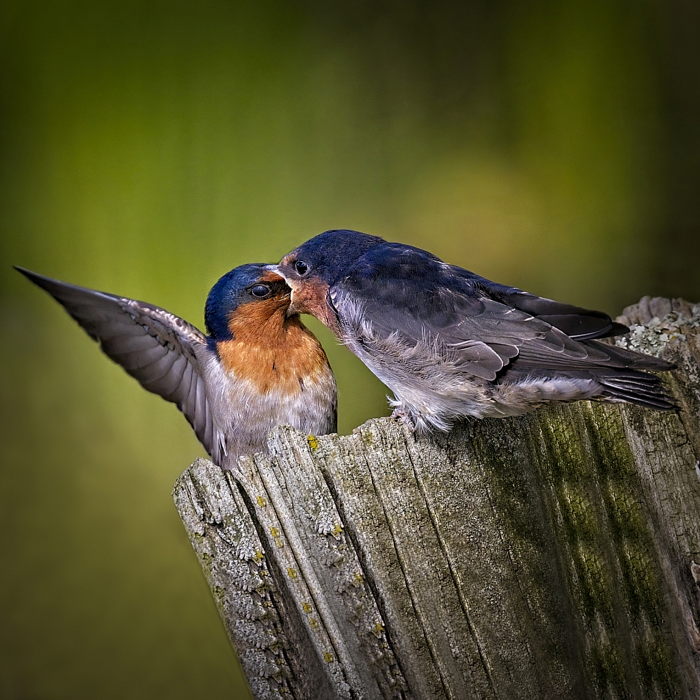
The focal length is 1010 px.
Q1. Could you tell me whether the dark blue bird near 461,333 would fit into a gap 2 centimeters wide? Yes or no?
A1. no

Q2. What is the longest measurement of the dark blue bird near 461,333? No need to be exact.
A2. about 12 centimeters

Q3. Estimate how far from the lens the orange-throated bird near 217,361 is. No need to be exact.
A3. about 34 centimeters

